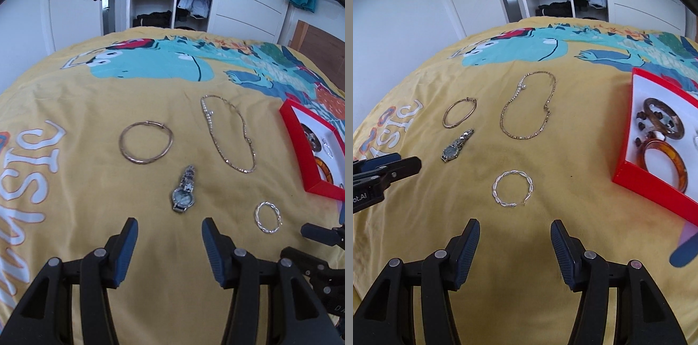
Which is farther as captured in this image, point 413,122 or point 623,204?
point 413,122

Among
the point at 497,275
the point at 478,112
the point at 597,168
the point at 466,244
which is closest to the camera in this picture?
the point at 466,244

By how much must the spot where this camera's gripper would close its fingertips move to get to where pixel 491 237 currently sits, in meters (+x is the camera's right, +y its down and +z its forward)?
(-0.023, 0.013, 0.008)

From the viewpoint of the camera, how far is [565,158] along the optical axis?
16.3 centimetres

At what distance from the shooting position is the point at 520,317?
0.304 ft

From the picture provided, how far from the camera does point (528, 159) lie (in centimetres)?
17.2

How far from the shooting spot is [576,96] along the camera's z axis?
0.687ft

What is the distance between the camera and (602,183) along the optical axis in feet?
0.465

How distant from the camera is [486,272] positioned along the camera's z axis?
0.386ft

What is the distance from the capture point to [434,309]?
0.035 m

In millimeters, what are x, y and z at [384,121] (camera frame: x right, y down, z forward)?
(-388, -151, 312)

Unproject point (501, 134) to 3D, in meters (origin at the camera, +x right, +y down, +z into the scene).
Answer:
(-0.030, -0.047, 0.198)

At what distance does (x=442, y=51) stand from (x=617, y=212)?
3.487ft

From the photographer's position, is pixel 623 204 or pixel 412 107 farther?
pixel 412 107

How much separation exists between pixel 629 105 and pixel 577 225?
0.563 ft

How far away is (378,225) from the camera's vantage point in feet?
0.496

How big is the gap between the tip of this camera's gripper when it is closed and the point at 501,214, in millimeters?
24

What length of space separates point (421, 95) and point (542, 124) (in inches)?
13.18

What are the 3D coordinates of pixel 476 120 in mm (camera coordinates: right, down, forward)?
(-71, -76, 224)

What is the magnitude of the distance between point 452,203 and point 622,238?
0.552 feet

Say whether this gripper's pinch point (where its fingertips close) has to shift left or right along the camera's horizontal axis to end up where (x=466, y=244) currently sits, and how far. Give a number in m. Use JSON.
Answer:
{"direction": "left", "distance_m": 0.025}

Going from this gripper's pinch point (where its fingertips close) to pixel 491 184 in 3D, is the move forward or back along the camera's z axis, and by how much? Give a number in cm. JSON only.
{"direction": "forward", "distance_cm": 3.6}

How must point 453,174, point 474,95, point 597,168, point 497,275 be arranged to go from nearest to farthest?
point 497,275 < point 597,168 < point 453,174 < point 474,95

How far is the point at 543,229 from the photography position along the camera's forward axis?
0.132 m

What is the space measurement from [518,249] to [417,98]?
415 millimetres

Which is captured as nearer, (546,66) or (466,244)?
(466,244)
